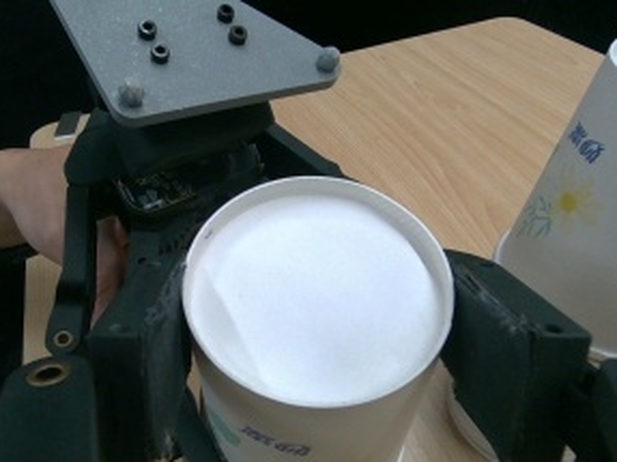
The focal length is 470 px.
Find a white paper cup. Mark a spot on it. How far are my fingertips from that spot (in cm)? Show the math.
Where the fingertips would meet: at (309, 284), depth ≈ 11.2 cm
White paper cup: at (319, 284), depth ≈ 8.5 cm
Ahead = object depth - fingertip depth = 8.5 - 11.2 = -2.7 cm
Right of the fingertips ≈ 0.0 cm
Down from the fingertips ≈ -0.2 cm
Straight-line distance = √(ahead² + right² + down²) = √((-2.7)² + 0.0² + (-0.2)²) = 2.7 cm
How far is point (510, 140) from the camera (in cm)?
40.1
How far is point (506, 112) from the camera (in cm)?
43.2
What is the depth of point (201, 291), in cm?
8.5
